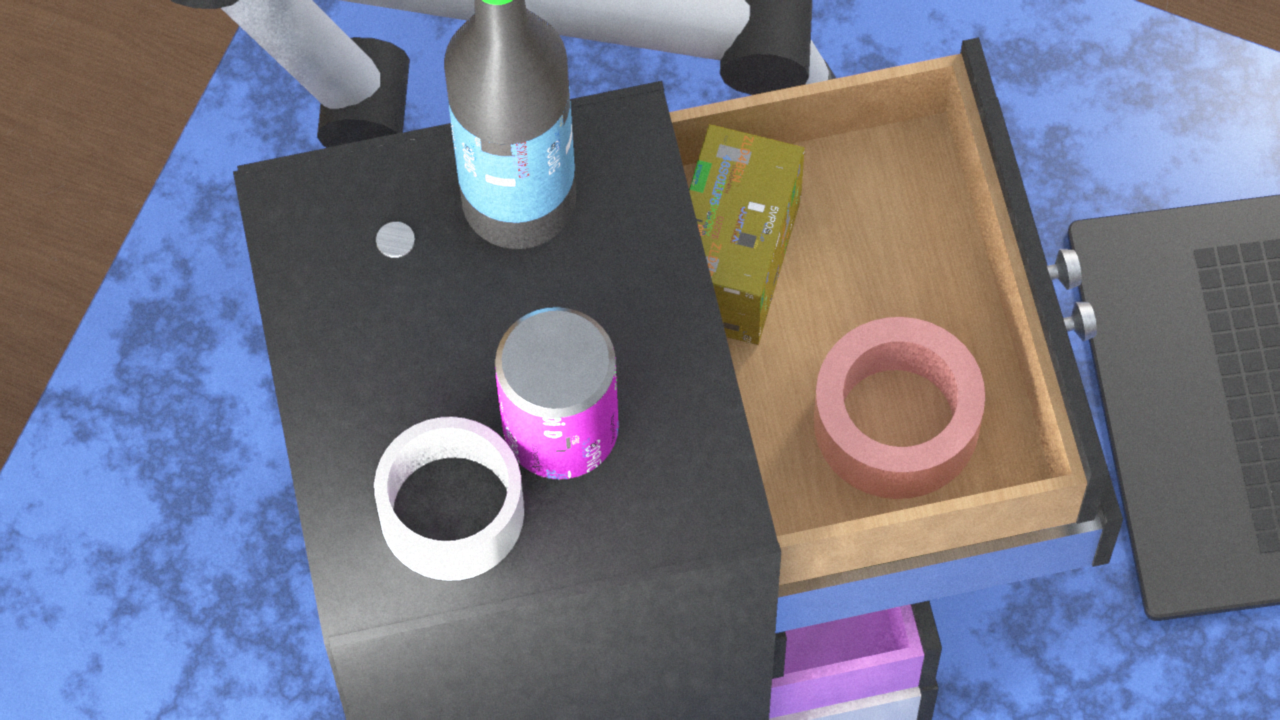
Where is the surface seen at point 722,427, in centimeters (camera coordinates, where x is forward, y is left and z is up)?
(223.5, -5.3, -4.3)

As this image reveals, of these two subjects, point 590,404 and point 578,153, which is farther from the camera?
point 578,153

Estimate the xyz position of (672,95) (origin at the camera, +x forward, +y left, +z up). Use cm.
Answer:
(287.9, -2.7, 21.9)

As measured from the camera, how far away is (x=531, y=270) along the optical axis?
2.282 meters

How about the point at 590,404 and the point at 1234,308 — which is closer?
the point at 590,404

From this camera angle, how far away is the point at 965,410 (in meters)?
2.286

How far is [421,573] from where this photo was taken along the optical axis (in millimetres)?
2196

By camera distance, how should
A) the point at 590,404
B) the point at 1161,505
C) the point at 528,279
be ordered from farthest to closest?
the point at 1161,505 → the point at 528,279 → the point at 590,404

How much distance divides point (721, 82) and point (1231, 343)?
472 mm

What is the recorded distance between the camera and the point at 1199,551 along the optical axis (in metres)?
2.699

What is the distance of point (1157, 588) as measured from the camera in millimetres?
2687

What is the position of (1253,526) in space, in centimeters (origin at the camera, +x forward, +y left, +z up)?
(270.7, -47.8, -13.0)

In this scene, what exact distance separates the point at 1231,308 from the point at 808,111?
0.552 metres

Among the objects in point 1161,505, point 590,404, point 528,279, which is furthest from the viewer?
point 1161,505

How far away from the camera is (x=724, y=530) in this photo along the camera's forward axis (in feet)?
7.240

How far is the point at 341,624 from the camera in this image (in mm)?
2184

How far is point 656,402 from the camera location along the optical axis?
2.243 metres

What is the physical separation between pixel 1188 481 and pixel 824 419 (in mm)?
538

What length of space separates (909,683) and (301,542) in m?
0.503

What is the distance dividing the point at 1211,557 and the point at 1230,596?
1.36 inches

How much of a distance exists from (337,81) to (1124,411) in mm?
674

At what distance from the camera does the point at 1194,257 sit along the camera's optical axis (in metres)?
2.800

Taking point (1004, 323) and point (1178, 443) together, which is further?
point (1178, 443)
